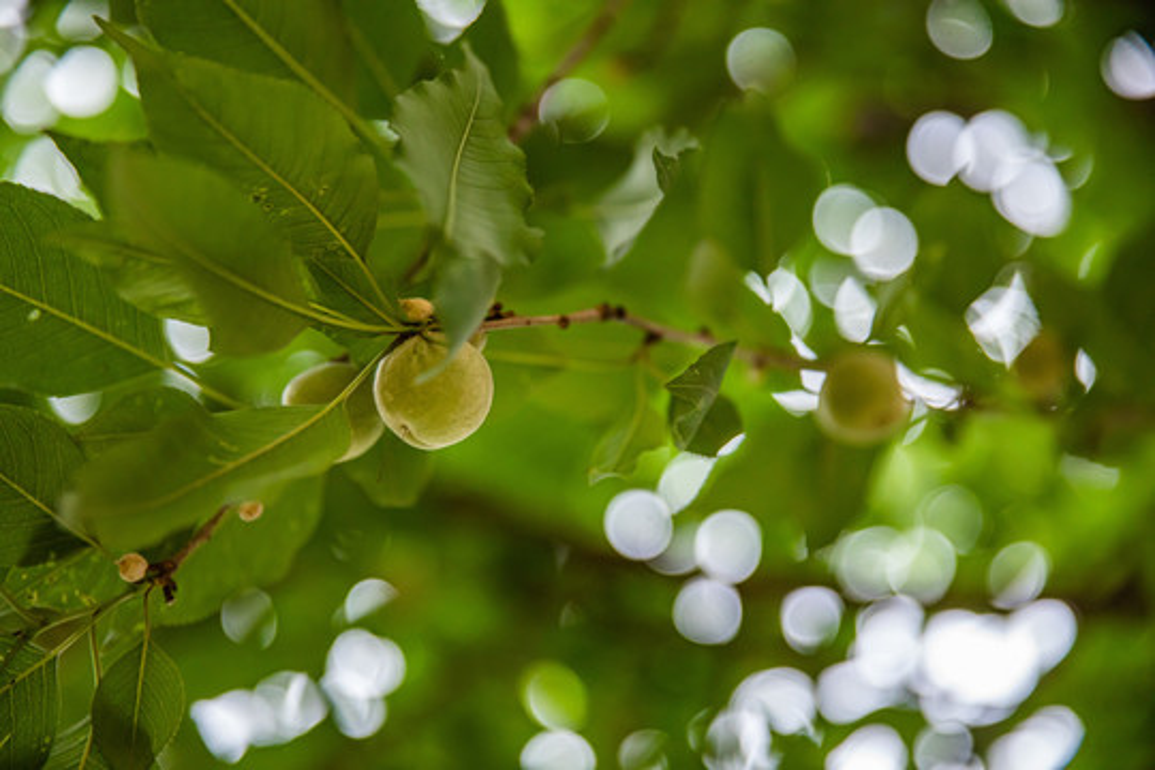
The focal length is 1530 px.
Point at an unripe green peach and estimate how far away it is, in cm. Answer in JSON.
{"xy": [435, 394], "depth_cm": 36.4}
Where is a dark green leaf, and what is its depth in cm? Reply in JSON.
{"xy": [467, 185], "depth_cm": 34.0}
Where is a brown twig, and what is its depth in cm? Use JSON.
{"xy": [651, 334], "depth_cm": 46.9}
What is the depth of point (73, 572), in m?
0.399
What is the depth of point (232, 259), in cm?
32.9
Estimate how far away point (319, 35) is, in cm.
43.0
